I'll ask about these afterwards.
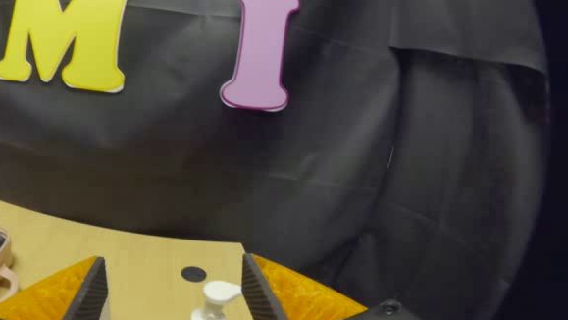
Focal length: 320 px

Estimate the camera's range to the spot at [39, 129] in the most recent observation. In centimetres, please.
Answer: ~53.1 cm.
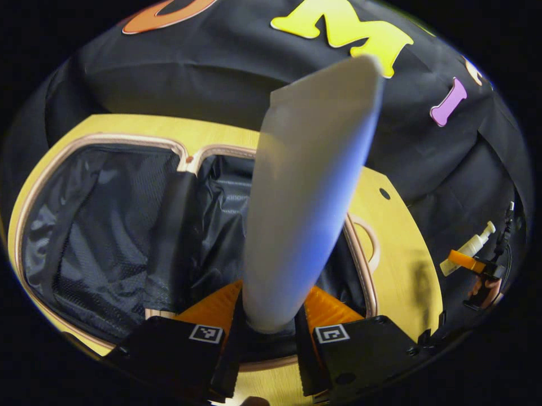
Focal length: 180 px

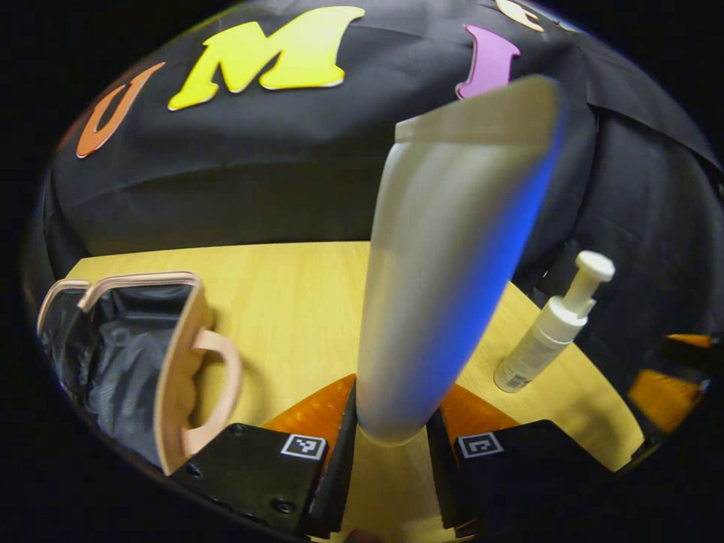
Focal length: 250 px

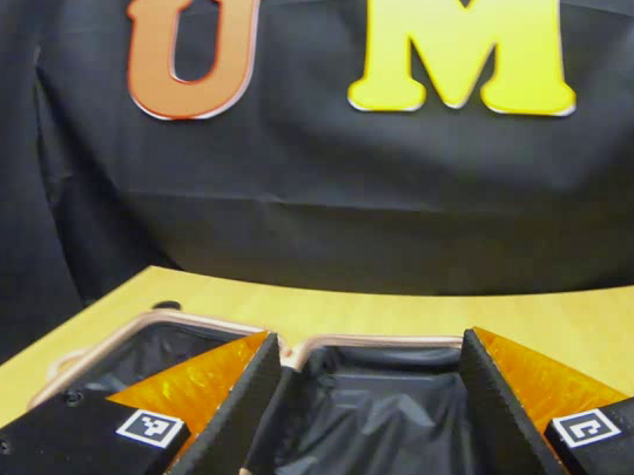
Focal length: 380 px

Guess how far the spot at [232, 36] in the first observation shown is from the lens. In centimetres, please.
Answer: ~60.4 cm.
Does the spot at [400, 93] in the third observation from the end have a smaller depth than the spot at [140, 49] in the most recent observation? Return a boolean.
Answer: True
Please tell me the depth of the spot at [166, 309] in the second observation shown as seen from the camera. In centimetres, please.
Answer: ~9.2 cm.
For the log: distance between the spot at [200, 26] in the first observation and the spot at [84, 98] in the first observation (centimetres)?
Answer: ~31.5 cm.
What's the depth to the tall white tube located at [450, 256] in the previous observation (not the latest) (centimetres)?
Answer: ~5.2 cm.
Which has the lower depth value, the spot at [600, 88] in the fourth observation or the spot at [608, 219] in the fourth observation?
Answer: The spot at [600, 88] in the fourth observation.
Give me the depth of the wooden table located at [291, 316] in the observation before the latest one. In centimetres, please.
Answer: ~29.2 cm.
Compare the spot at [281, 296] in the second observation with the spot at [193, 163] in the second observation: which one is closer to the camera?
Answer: The spot at [281, 296] in the second observation.
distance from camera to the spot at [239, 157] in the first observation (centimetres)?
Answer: ~71.8 cm.
